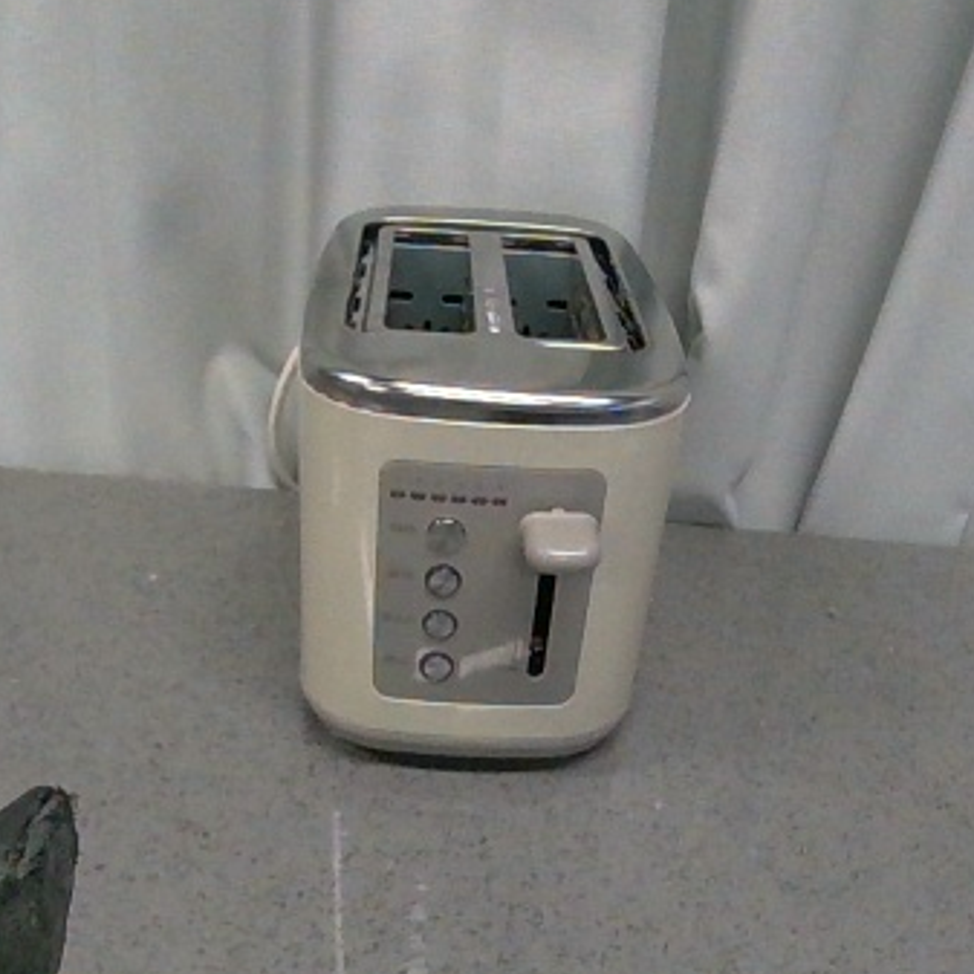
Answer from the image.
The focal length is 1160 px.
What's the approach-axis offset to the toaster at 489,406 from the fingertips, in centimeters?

Approximately 31.3 cm.

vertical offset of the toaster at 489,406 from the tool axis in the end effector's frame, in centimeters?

Down 7.3 cm.

